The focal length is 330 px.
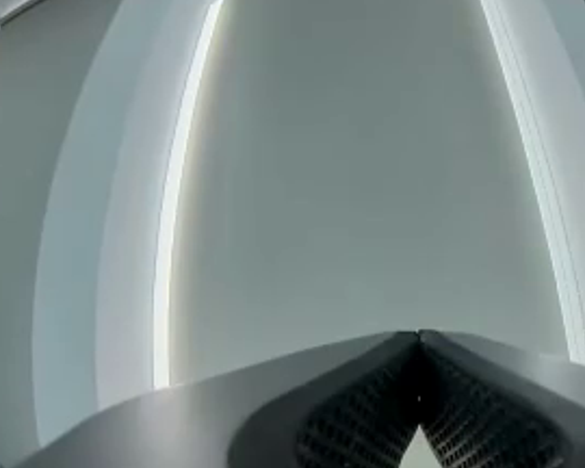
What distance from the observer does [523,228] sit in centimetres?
53.1

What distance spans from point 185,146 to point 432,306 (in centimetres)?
69.1

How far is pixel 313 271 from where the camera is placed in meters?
0.676

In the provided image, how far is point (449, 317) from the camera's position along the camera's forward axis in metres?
0.568

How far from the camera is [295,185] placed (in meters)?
0.722

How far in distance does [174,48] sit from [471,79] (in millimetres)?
786

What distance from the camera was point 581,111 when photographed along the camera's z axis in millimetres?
336

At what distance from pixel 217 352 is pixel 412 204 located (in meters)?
0.507

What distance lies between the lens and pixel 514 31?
0.486 meters

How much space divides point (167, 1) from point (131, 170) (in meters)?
0.470

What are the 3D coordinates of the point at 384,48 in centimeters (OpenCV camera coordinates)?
(20.6, -46.5, 71.7)

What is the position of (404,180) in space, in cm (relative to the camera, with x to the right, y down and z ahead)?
(22.5, -10.8, 64.2)

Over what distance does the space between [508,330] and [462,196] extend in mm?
284

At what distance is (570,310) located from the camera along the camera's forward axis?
1.427ft

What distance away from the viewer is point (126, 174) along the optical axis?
0.719 metres

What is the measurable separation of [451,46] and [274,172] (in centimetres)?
53.5

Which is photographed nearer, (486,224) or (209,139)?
(486,224)

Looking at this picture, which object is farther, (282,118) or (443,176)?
(282,118)

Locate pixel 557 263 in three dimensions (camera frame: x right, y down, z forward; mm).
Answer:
(463, 73, 461)

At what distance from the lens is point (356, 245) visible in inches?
25.78

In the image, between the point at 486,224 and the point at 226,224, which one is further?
the point at 226,224
